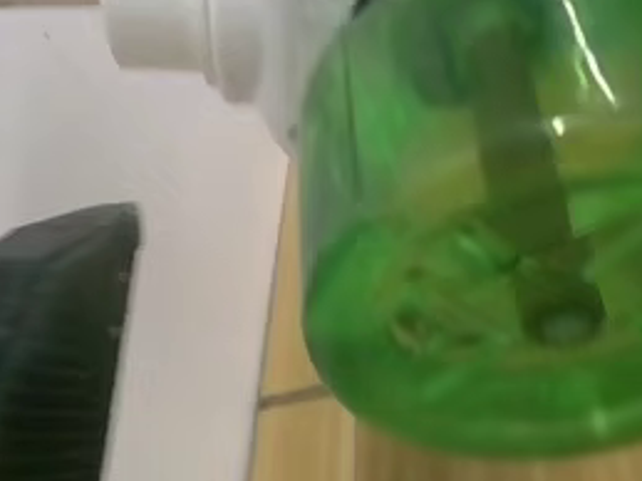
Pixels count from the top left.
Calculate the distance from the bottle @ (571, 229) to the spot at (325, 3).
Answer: 3.8 centimeters.
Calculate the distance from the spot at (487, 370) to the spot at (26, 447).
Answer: 3.8 centimeters.
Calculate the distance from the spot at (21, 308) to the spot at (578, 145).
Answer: 4.4 centimeters.
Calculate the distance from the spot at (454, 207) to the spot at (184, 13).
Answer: 4.3 centimeters.
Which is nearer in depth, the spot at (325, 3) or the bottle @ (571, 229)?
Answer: The bottle @ (571, 229).
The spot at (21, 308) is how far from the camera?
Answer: 7.6 centimeters.
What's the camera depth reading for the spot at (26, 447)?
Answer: 7.2 centimeters.
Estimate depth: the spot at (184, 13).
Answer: 10.6 centimeters.
